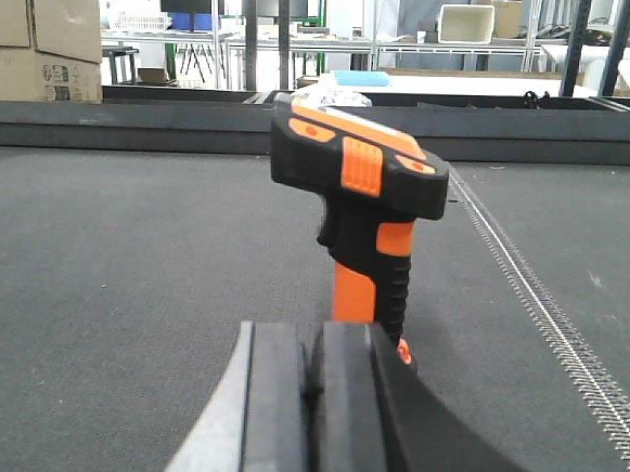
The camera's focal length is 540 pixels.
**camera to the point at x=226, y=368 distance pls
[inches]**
14.7 in

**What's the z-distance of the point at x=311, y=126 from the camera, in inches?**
10.4 in

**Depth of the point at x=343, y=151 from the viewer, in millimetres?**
260 mm

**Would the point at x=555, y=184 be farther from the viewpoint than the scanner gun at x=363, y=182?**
yes

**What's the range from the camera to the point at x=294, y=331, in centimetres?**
10.6 cm

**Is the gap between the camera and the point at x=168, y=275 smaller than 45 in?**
yes

